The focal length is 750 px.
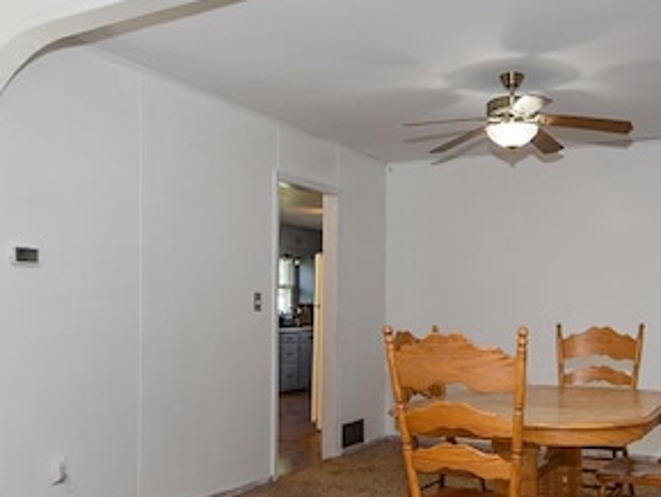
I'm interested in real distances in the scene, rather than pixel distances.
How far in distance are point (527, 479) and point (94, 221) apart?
94.6 inches

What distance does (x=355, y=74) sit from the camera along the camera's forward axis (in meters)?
4.17

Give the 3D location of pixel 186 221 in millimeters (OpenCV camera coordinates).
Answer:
(-797, -139, 4360)

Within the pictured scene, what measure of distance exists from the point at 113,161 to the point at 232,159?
96 centimetres

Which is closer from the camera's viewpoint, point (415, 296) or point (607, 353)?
point (607, 353)

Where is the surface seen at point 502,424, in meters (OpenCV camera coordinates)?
(0.54, 0.55, 2.27)

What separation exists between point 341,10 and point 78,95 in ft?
4.43

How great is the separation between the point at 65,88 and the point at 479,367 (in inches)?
97.6

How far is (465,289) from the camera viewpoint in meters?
6.11

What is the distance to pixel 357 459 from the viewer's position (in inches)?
214

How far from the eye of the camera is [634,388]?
3.66 m

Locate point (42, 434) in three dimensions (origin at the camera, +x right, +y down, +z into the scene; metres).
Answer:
(-1.30, 0.85, 3.48)

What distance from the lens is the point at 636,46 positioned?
3.64 m

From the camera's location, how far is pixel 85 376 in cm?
370

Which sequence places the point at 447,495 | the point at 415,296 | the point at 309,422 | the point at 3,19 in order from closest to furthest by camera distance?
1. the point at 447,495
2. the point at 3,19
3. the point at 415,296
4. the point at 309,422

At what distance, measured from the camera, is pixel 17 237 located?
3439mm

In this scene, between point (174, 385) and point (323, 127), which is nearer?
point (174, 385)

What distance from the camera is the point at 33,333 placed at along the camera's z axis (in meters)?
3.48

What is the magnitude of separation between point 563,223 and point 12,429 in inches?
162

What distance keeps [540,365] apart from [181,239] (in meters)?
2.96

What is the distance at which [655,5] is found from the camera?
316cm

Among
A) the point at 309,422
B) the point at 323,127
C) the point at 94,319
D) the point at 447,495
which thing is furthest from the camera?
the point at 309,422

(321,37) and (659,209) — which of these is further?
(659,209)
